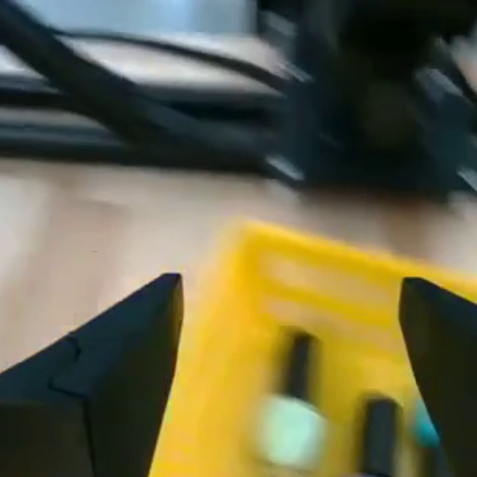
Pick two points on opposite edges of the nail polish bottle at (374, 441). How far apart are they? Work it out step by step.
Physical size ≈ 1.4 cm
Edges: (361, 439), (397, 446)
Apparent size = √((397 − 361)² + (446 − 439)²) = 37 px
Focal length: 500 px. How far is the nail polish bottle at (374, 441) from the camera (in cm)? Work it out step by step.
Depth = focal length × physical size / apparent size = 500 × 1.4 / 37 = 18.9 cm
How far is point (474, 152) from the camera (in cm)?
29.2
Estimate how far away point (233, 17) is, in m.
2.293
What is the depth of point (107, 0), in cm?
243.5
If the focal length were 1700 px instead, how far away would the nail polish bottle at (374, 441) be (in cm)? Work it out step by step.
Depth = focal length × physical size / apparent size = 1700 × 1.4 / 37 = 64.3 cm
